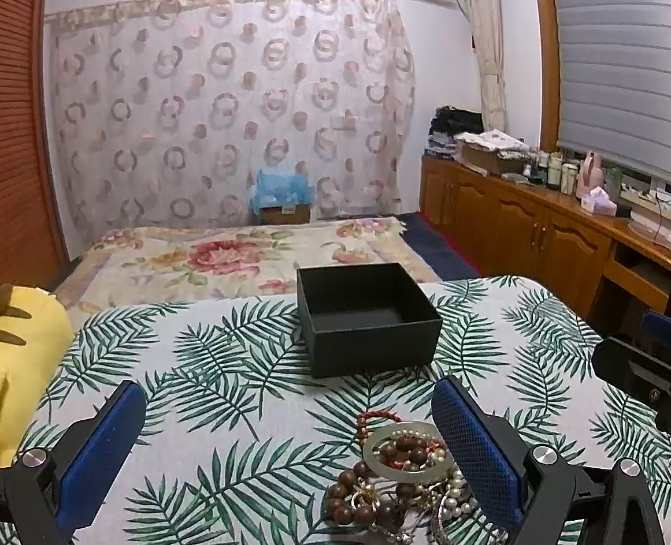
**Question:** Which is more close to camera, pixel x=11, y=385 or pixel x=156, y=47?
**Answer:** Pixel x=11, y=385.

**Question:** Please tell me the depth of pixel x=29, y=274 as seen from the camera.
**Answer:** 2.7 feet.

**Question:** How far off is pixel x=256, y=250 from whoever took this picture?
**Answer:** 4.3 feet.

**Question:** what depth is pixel x=562, y=220 at
**Answer:** 4.2 feet.

**Question:** What depth would a depth sensor at the camera report for pixel x=359, y=109?
**Answer:** 6.9 feet.

**Question:** Is pixel x=155, y=148 in excess of 10 feet from the lens? Write 1 for yes and 0 for no.
**Answer:** 0

